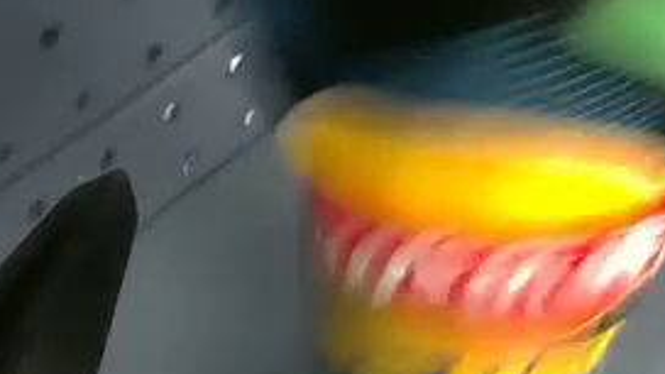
Between pixel (55, 47) and pixel (42, 287), the greater distance from the camera belongs to pixel (55, 47).
Pixel (204, 272) and pixel (568, 206) differ in depth, and the closer of them is pixel (568, 206).
The depth of pixel (455, 255) is 10.5 cm.
In this image, the depth of pixel (72, 255) is roughly 10.6 cm.
Seen from the camera, pixel (157, 174) lies at a depth of 28.0 cm.
The direct distance between pixel (72, 255) and pixel (157, 174) works out to 17.7 cm.
